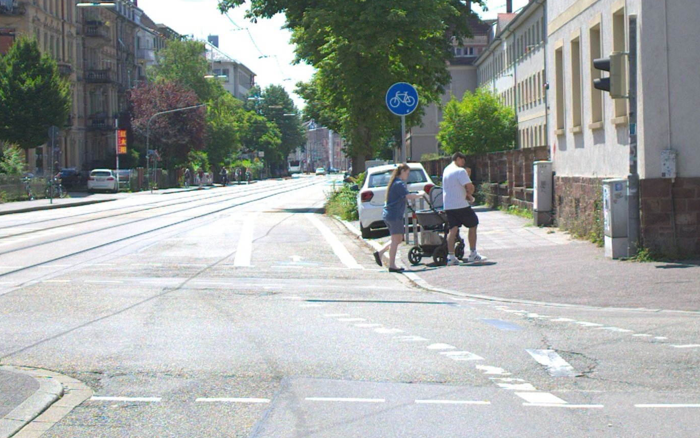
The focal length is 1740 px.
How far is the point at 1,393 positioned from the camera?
11.2 metres

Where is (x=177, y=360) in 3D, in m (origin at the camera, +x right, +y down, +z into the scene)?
(-1.33, 1.08, 13.40)

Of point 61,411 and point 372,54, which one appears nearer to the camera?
point 61,411

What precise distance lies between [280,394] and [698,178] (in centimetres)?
1263

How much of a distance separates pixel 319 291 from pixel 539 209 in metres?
20.1

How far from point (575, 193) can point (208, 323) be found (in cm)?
1785

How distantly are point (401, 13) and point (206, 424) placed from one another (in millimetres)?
41334

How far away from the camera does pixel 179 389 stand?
38.5 ft

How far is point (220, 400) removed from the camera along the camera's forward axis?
1128 centimetres

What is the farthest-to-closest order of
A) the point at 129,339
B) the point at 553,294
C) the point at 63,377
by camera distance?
the point at 553,294, the point at 129,339, the point at 63,377

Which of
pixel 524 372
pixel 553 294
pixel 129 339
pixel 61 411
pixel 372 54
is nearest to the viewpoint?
pixel 61 411

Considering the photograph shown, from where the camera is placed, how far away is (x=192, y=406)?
1105 cm

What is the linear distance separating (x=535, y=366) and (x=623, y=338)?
2028mm

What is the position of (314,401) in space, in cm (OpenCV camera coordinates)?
(-23, 117, 1126)

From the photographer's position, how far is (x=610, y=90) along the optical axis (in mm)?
28488

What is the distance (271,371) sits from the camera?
12.6 meters

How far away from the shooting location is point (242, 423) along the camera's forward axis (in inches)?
408

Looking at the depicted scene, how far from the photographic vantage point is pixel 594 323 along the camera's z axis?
1698 cm

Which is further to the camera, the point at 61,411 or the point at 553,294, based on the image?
the point at 553,294

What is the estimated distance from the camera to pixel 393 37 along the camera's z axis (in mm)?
51306

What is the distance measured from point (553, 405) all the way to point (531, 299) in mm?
9009

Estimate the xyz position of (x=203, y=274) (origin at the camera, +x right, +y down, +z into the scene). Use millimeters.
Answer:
(-2041, 763, 24141)

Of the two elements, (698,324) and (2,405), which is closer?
(2,405)
